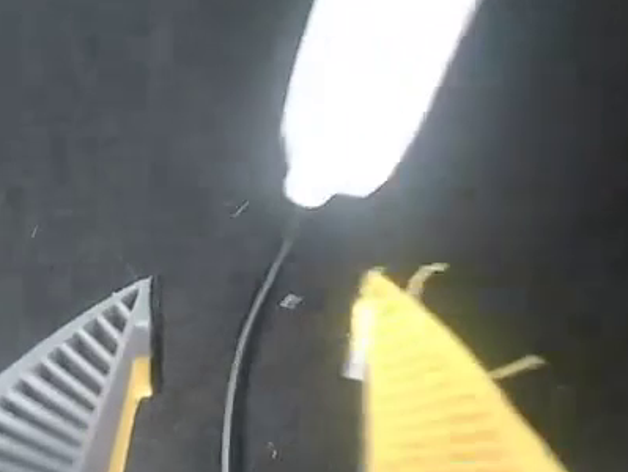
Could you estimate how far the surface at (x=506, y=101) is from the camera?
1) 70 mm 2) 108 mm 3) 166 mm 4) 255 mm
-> 3)
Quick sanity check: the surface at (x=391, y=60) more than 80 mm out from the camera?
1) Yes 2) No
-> 1)
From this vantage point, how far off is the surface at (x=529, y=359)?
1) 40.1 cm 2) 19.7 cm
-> 2)
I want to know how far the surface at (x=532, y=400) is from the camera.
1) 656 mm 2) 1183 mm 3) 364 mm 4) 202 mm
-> 4)
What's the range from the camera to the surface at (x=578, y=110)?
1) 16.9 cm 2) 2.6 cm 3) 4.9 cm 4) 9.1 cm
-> 1)
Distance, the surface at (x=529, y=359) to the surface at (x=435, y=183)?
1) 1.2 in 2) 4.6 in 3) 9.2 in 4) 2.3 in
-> 4)
